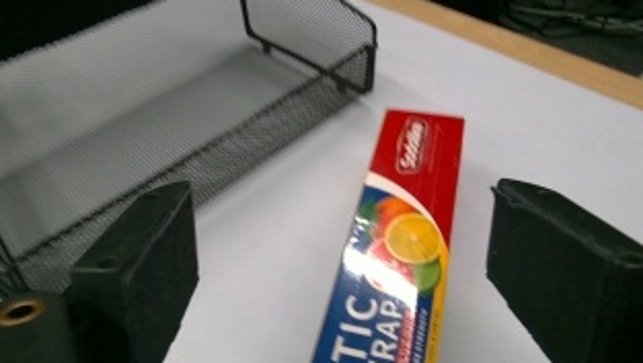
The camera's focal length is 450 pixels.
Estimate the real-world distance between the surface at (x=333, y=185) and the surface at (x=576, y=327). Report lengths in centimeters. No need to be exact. ~26 centimeters.
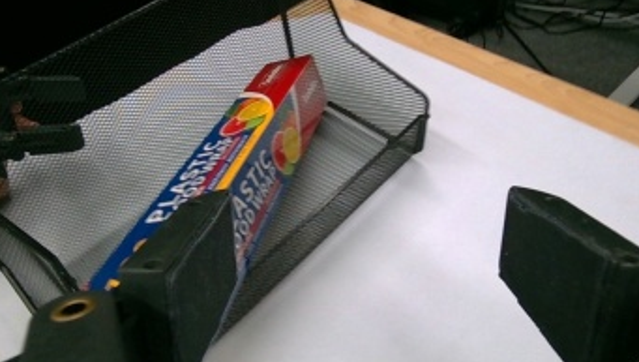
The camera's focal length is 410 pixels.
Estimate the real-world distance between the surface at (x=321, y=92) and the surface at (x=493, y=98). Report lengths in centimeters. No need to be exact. ~19 centimeters.
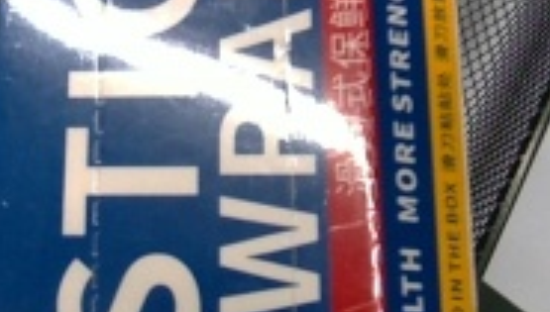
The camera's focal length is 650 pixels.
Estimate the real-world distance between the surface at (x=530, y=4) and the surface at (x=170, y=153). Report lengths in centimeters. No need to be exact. ~20 centimeters.
